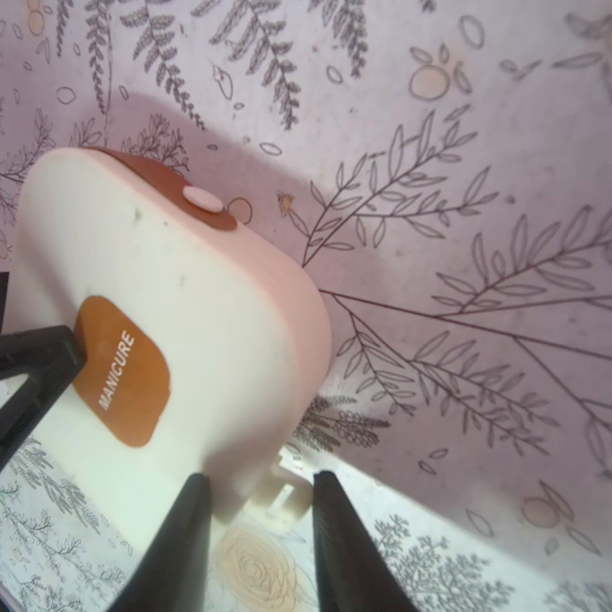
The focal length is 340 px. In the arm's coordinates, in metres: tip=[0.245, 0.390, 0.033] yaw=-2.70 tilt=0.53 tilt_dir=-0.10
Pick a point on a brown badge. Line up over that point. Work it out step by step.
Brown badge: pixel (123, 371)
Where the gripper would land: (293, 451)
Error right in the picture ≈ -0.043 m
Error up in the picture ≈ 0.029 m
Picture right, in the arm's axes = (cos(yaw), sin(yaw)) = (cos(-2.70), sin(-2.70)) = (-0.904, -0.427)
Picture up, in the arm's axes = (-sin(yaw), cos(yaw)) = (0.427, -0.904)
Move = error right · picture right + error up · picture up = -0.043 · (-0.904, -0.427) + 0.029 · (0.427, -0.904) = (0.051, -0.008) m
Target = tip + move = (0.245, 0.390) + (0.051, -0.008) = (0.296, 0.382) m
Distance to move = √(0.051² + (-0.008)²) = 0.052 m
Already lined up (within 0.02 m)? 0.052 ≥ 0.02, so no
